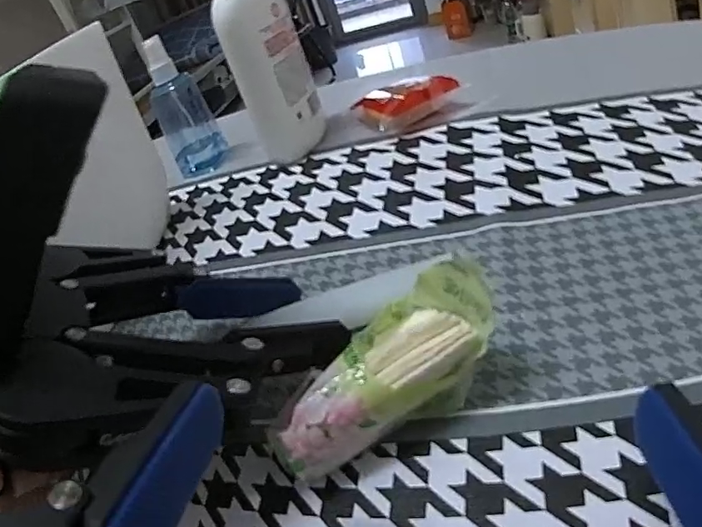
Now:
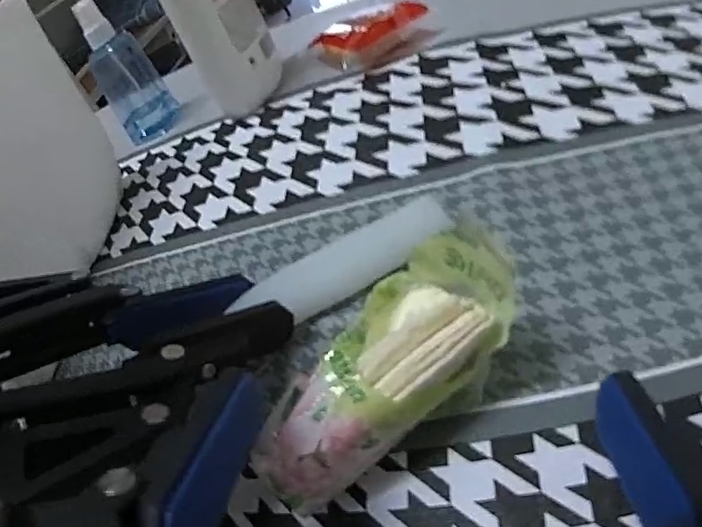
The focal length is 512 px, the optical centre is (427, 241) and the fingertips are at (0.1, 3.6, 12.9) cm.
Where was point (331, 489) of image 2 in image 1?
[330, 461]
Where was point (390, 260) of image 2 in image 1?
[403, 293]
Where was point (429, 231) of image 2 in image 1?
[437, 271]
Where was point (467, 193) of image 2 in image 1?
[474, 245]
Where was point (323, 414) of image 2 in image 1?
[333, 392]
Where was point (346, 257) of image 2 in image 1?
[371, 290]
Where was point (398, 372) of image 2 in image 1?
[397, 366]
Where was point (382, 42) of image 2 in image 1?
[416, 110]
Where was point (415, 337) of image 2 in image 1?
[413, 341]
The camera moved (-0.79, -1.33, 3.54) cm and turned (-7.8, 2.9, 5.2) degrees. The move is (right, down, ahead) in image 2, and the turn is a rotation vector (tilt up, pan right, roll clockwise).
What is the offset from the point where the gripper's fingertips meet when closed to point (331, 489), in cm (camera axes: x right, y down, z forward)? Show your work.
In image 1: (330, 461)
Lens distortion: large, but it has little effect on this depth
Without the rotation = (330, 461) rotated by (7.8, -2.9, -5.2) degrees = (325, 393)
Parallax in y = 393 - 489 = -96 px
Pixels from centre = 393 - 241 = 152 px
Depth = (focal length · move down - pixels from centre · move ahead) / parallax = (512 · (-1.33) - 152 · 3.54) / (-96) = (-680.96 - 538.08) / (-96) = -1219.04 / (-96) = 12.7 cm
Right of the camera ≈ -2.6 cm
Down from the camera ≈ 6.8 cm
Offset = (right, down, depth) - fingertips = (-2.6, 6.8, 12.7) - (0.1, 3.6, 12.9) = (-2.7, 3.2, -0.2) cm
Is that point where the fingertips would close? no
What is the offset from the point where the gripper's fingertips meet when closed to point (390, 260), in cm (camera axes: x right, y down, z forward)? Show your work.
In image 1: (403, 293)
Lens distortion: small
Without the rotation = (403, 293) rotated by (7.8, -2.9, -5.2) degrees = (379, 226)
Parallax in y = 226 - 260 = -34 px
Pixels from centre = 226 - 241 = -15 px
Depth = (focal length · move down - pixels from centre · move ahead) / parallax = (512 · (-1.33) - (-15) · 3.54) / (-34) = (-680.96 - (-53.1)) / (-34) = -627.86 / (-34) = 18.5 cm
Right of the camera = (x - centre x) · depth / focal length = (390 - 427) · 18.5 / 512 = -1.3 cm
Down from the camera = (y - centre y) · depth / focal length = (260 - 241) · 18.5 / 512 = 0.7 cm
Offset = (right, down, depth) - fingertips = (-1.3, 0.7, 18.5) - (0.1, 3.6, 12.9) = (-1.4, -2.9, 5.6) cm
Is that point where the fingertips would close? no
